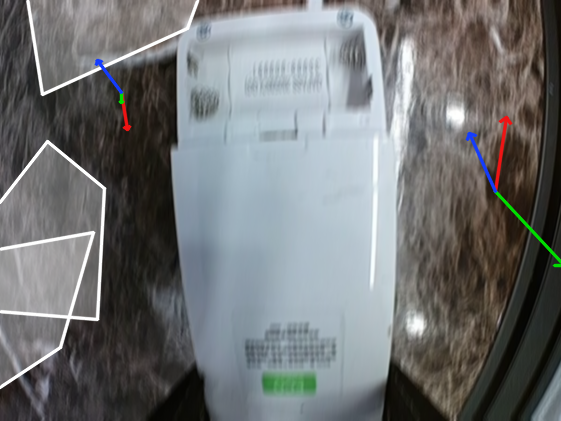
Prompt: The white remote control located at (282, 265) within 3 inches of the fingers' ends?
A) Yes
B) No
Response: A

